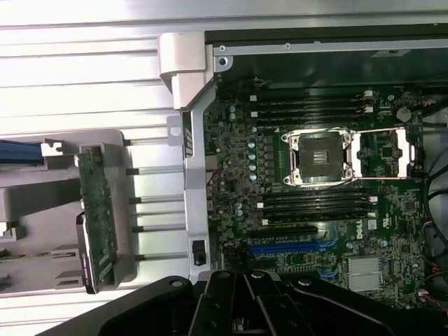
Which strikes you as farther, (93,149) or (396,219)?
(396,219)

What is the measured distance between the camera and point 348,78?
12.83 inches

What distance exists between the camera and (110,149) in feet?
1.136

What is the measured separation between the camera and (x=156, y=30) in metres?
0.367

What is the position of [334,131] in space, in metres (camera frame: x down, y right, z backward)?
(-0.051, 0.145, -0.359)

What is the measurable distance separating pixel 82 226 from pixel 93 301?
0.503 ft

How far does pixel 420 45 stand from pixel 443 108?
0.737 feet

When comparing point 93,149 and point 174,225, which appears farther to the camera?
point 174,225

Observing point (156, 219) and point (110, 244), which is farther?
point (156, 219)

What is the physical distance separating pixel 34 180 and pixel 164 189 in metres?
0.173

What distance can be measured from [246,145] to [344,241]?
0.183 m

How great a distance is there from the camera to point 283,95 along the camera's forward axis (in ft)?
1.161

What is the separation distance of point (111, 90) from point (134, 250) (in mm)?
220

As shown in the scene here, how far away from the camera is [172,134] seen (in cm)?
22.3

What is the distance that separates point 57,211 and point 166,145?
0.171 metres

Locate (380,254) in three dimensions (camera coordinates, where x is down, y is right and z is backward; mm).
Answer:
(112, 213, -369)

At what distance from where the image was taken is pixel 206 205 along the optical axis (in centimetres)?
20.9

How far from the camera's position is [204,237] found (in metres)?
0.211

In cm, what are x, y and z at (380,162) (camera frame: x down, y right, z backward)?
(-1.2, 21.0, -36.4)

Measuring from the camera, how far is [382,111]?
0.361 metres

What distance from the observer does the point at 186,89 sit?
0.209 metres

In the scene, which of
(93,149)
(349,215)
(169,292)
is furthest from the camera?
(349,215)

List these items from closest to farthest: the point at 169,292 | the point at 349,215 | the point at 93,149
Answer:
1. the point at 169,292
2. the point at 93,149
3. the point at 349,215
